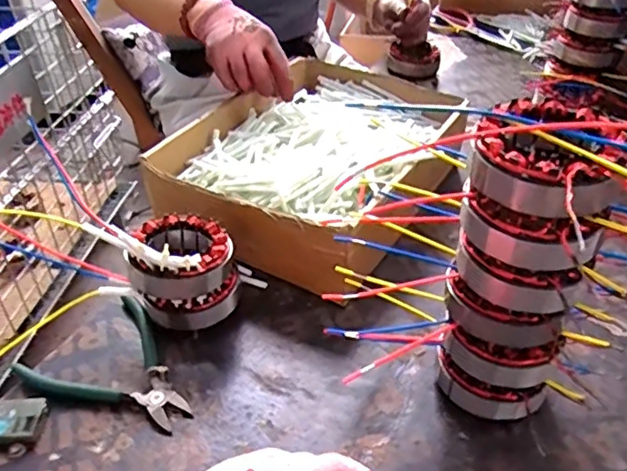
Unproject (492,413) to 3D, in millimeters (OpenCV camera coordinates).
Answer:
(134, 133, 437)

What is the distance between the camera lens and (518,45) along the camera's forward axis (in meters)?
1.043

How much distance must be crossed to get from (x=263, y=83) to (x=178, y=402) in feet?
1.205

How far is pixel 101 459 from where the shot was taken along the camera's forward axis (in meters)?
0.429

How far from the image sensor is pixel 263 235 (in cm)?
54.9

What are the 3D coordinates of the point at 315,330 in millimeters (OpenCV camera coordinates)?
(2, 85, 523)

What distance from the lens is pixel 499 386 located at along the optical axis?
43.0 centimetres

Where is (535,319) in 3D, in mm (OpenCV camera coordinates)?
(146, 55, 384)

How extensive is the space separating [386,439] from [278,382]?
99 mm

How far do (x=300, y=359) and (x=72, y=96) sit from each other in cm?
97.8

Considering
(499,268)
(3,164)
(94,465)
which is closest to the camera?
(499,268)

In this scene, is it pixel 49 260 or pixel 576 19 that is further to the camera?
pixel 49 260

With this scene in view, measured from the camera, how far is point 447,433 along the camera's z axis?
1.453 feet

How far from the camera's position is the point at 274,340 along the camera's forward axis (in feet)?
1.690

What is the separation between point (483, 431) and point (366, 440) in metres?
0.090

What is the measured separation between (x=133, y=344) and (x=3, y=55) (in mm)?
825

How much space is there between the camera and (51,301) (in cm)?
119.4

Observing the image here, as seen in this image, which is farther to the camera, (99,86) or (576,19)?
(99,86)

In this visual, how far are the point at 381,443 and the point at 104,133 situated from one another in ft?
3.682

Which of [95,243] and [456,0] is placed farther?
[95,243]

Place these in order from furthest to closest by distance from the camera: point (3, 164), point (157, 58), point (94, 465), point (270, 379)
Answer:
point (157, 58) > point (3, 164) > point (270, 379) > point (94, 465)

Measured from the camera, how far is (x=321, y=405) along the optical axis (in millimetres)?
462

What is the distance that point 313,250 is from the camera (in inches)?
20.08
